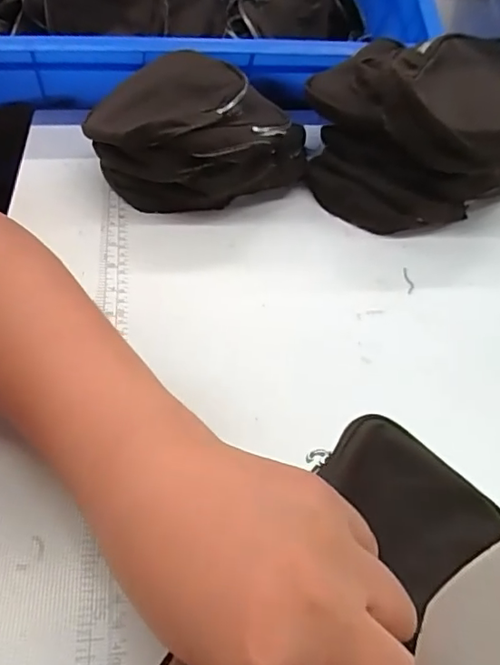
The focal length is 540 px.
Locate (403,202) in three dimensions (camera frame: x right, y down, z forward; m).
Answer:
(0.128, -0.112, 0.457)

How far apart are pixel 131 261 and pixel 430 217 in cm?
25.6

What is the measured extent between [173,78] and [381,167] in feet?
0.667

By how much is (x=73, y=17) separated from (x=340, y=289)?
450 millimetres

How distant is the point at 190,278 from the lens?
0.408m

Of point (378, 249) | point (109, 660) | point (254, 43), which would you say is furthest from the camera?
point (254, 43)

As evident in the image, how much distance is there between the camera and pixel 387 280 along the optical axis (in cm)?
42.7

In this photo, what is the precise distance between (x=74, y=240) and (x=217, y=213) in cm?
12.5

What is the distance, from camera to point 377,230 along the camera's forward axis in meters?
0.470

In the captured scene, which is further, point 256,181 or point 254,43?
point 254,43

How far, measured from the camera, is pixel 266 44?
1.717 ft

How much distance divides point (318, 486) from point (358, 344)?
0.175 m

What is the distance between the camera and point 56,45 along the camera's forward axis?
478 mm

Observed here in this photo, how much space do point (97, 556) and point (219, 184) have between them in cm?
28.3

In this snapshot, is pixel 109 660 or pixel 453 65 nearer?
pixel 109 660

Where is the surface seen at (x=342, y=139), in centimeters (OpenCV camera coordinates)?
(8.6, -18.2, 49.1)

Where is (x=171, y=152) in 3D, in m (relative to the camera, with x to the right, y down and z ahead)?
(-0.061, -0.142, 0.401)

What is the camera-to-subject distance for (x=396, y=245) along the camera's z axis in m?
0.460

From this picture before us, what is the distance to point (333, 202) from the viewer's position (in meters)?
0.475

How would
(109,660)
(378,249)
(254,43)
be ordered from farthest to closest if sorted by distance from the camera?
(254,43) > (378,249) > (109,660)

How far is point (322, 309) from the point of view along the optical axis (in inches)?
15.85

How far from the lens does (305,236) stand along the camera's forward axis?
0.452 metres
